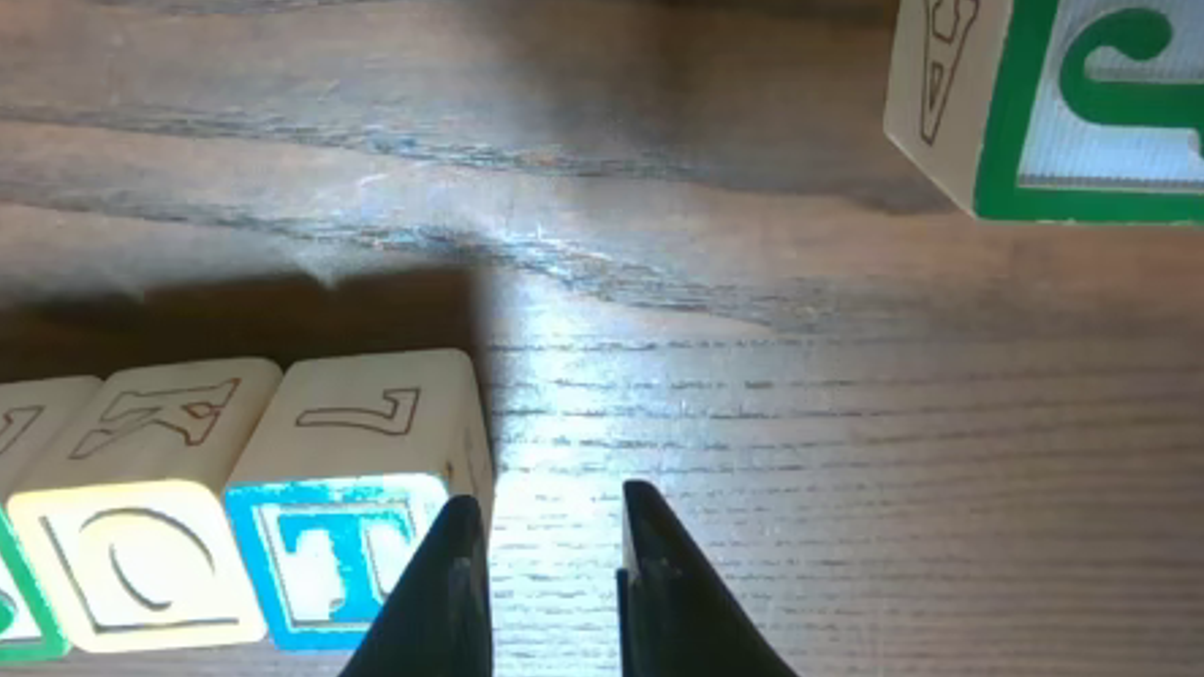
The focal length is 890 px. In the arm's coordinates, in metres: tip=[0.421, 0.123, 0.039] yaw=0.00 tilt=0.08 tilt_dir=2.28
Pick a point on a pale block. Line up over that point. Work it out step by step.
Pale block: pixel (115, 504)
Going straight down, the gripper lands at: (543, 352)
Offset right in the picture: about -0.056 m
Offset up in the picture: about -0.009 m
Picture right, in the arm's axes = (cos(yaw), sin(yaw)) = (cos(0.00), sin(0.00)) = (1.000, 0.000)
Picture up, in the arm's axes = (-sin(yaw), cos(yaw)) = (0.000, 1.000)
Move = offset right * picture right + offset up * picture up = -0.056 * (1.000, 0.000) + (-0.009) * (0.000, 1.000) = (-0.056, -0.009) m
New position = tip + move = (0.421, 0.123) + (-0.056, -0.009) = (0.365, 0.114) m
Distance to move = sqrt((-0.056)^2 + (-0.009)^2) = 0.057 m
Lined up to begin with (within 0.02 m)? 0.057 >= 0.02, so no
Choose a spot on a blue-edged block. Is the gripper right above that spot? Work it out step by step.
Blue-edged block: pixel (327, 531)
Going straight down, the gripper lands at: (543, 352)
Offset right in the picture: about -0.028 m
Offset up in the picture: about -0.012 m
Picture right, in the arm's axes = (cos(yaw), sin(yaw)) = (cos(0.00), sin(0.00)) = (1.000, 0.000)
Picture up, in the arm's axes = (-sin(yaw), cos(yaw)) = (0.000, 1.000)
Move = offset right * picture right + offset up * picture up = -0.028 * (1.000, 0.000) + (-0.012) * (0.000, 1.000) = (-0.028, -0.012) m
New position = tip + move = (0.421, 0.123) + (-0.028, -0.012) = (0.393, 0.111) m
Distance to move = sqrt((-0.028)^2 + (-0.012)^2) = 0.030 m
Lined up (within 0.02 m)? 0.030 >= 0.02, so no
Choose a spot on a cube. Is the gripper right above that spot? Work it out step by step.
Cube: pixel (1107, 42)
Going straight down, the gripper lands at: (543, 352)
Offset right in the picture: about 0.056 m
Offset up in the picture: about 0.055 m
Picture right, in the arm's axes = (cos(yaw), sin(yaw)) = (cos(0.00), sin(0.00)) = (1.000, 0.000)
Picture up, in the arm's axes = (-sin(yaw), cos(yaw)) = (0.000, 1.000)
Move = offset right * picture right + offset up * picture up = 0.056 * (1.000, 0.000) + 0.055 * (0.000, 1.000) = (0.056, 0.055) m
New position = tip + move = (0.421, 0.123) + (0.056, 0.055) = (0.477, 0.178) m
Distance to move = sqrt(0.056^2 + 0.055^2) = 0.078 m
Lined up (within 0.02 m)? 0.078 >= 0.02, so no
